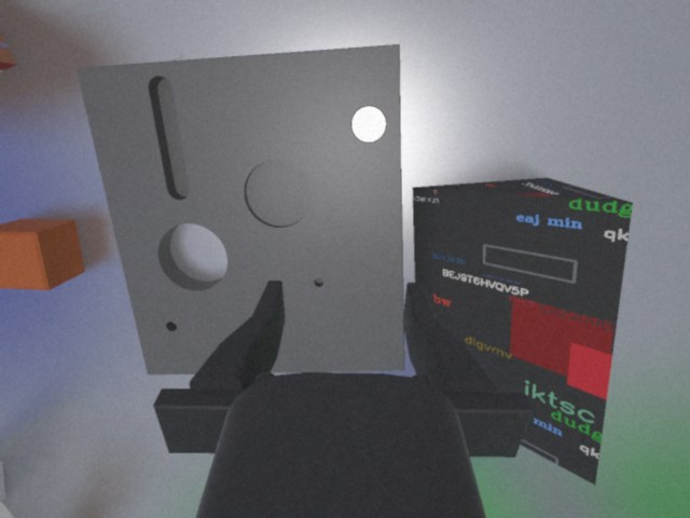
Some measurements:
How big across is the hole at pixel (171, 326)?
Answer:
0.2 inches
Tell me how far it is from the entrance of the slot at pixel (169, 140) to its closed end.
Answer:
0.3 inches
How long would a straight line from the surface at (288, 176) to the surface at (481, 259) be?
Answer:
3.4 inches
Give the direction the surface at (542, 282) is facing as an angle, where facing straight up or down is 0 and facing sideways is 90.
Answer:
47 deg
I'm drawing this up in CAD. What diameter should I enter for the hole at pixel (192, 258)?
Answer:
1.3 inches
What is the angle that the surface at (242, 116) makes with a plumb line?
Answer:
90 deg
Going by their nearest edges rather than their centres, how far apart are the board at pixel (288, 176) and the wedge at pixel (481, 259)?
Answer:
0.2 inches
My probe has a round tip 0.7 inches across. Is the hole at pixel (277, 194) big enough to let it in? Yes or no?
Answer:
yes
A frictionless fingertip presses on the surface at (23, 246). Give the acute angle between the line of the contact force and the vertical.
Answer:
0 deg
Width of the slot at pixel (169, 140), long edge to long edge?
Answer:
0.4 inches
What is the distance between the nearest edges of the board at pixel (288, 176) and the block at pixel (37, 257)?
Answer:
1.0 inches
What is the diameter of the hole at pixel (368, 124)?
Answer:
0.6 inches
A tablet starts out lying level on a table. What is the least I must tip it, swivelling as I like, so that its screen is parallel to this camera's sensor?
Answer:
18 deg
